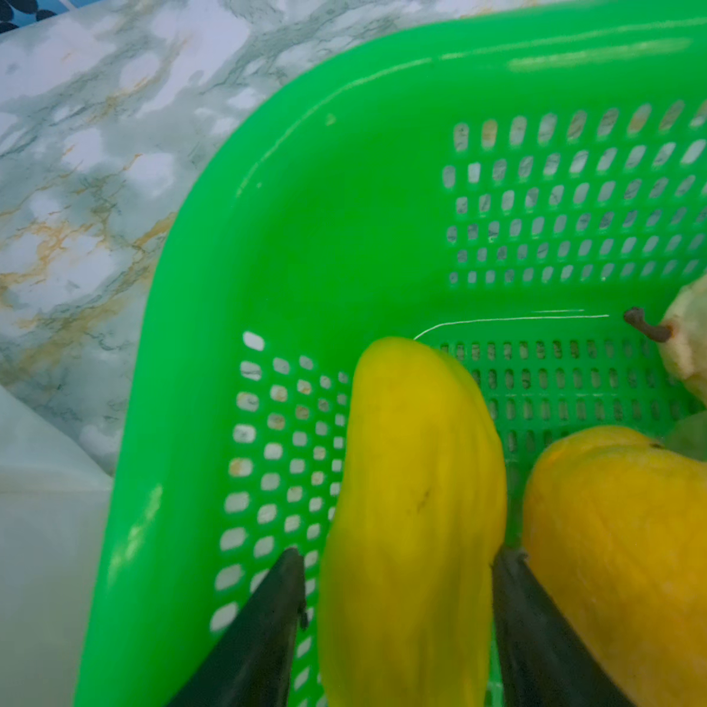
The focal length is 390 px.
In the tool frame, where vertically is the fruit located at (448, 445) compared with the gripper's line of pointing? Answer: Around 1.5 centimetres up, I think.
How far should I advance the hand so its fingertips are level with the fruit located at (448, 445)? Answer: Looks like 2.3 centimetres.
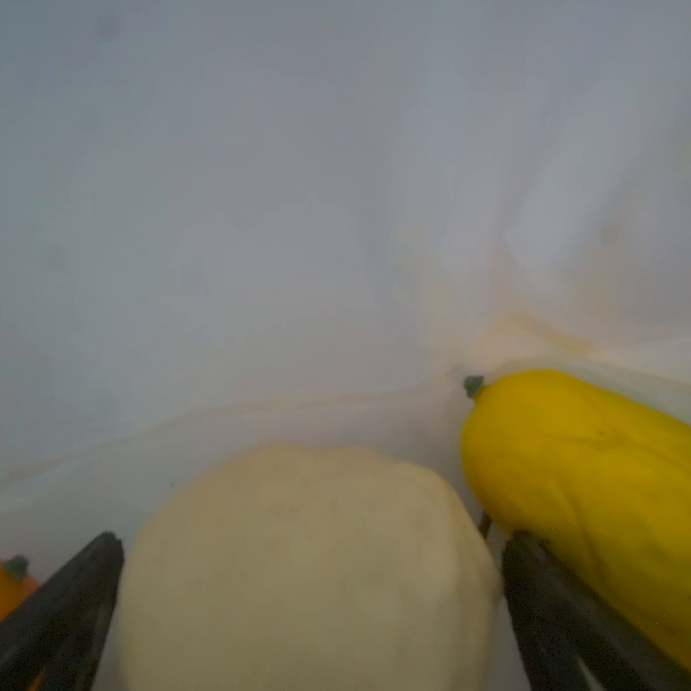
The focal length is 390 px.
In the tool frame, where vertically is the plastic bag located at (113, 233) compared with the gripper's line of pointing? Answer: Around 4.1 centimetres up, I think.
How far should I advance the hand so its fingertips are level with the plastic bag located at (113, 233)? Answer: Looks like 12.5 centimetres.
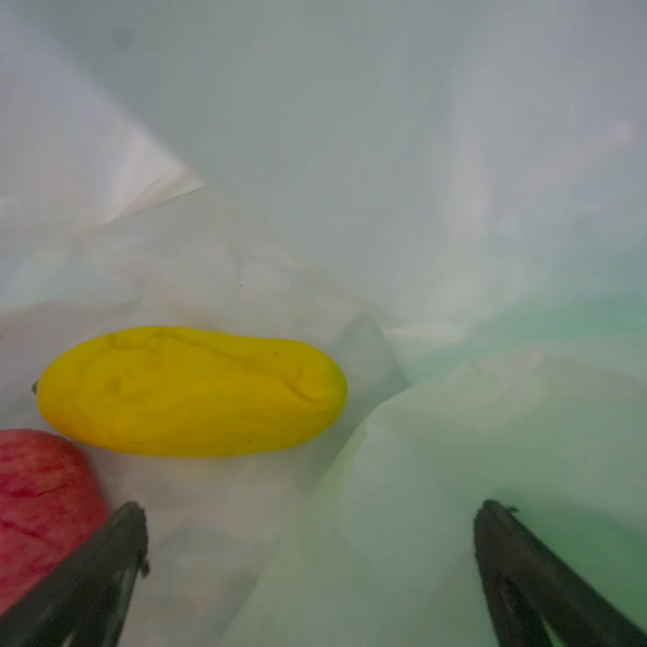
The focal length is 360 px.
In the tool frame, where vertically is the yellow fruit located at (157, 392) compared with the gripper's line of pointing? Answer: Around 0.2 centimetres up, I think.
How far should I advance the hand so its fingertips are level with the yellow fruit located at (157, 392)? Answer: Looks like 4.7 centimetres.
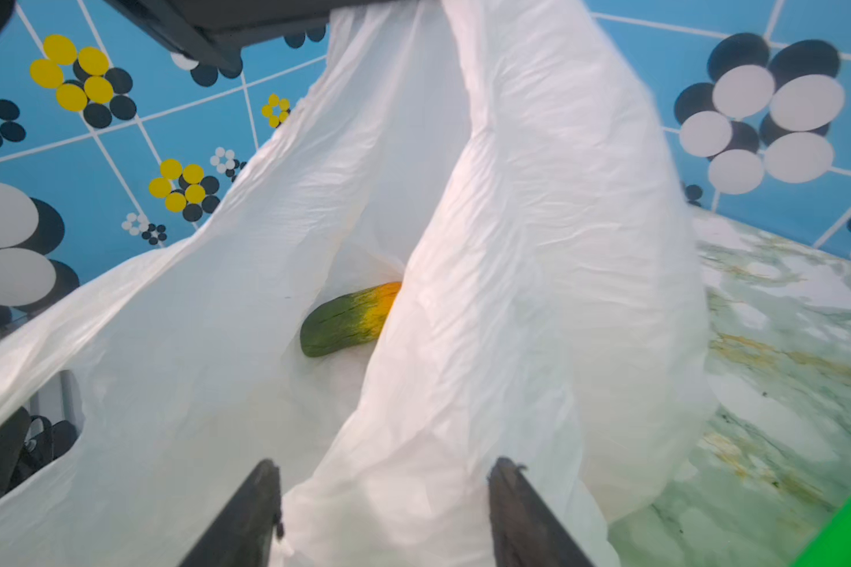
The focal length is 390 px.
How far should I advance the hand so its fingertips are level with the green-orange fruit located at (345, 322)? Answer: Looks like 26.3 centimetres.
